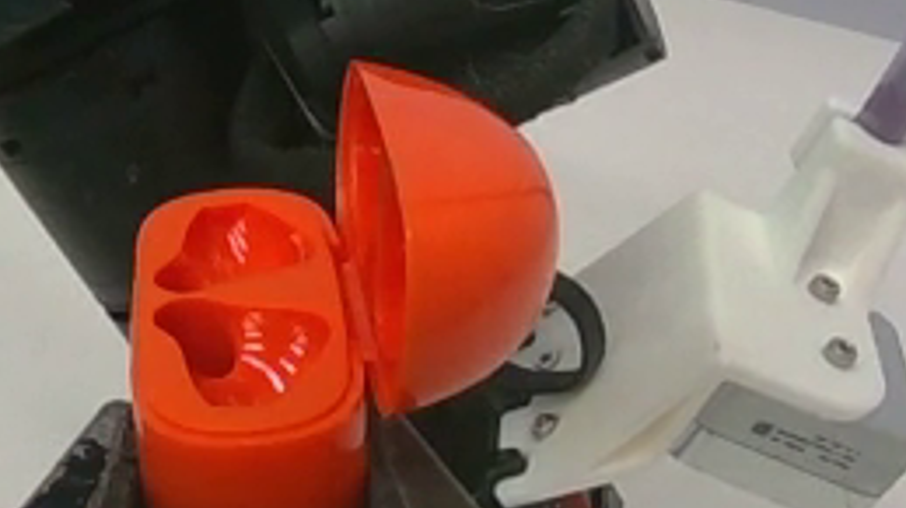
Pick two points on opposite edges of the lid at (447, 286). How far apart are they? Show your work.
Real size ≈ 2.8 cm
Endpoints: (447, 89), (447, 394)
Size in pixels = 394 − 89 = 305 px
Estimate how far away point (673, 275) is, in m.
0.254
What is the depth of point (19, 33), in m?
0.213
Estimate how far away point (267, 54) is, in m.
0.234
